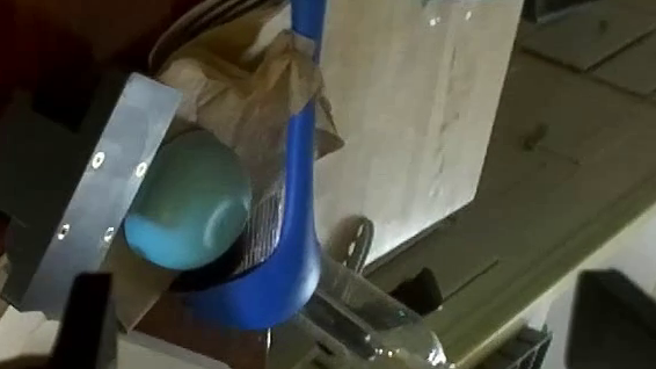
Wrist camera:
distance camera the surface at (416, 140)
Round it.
Approx. 93 cm.
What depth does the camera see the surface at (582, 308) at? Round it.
Approx. 17 cm.
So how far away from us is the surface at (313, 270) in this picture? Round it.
Approx. 46 cm.
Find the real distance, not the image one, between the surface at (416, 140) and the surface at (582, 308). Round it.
Approx. 77 cm.
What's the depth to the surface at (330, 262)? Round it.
Approx. 81 cm.
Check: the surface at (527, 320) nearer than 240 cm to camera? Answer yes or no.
Yes.
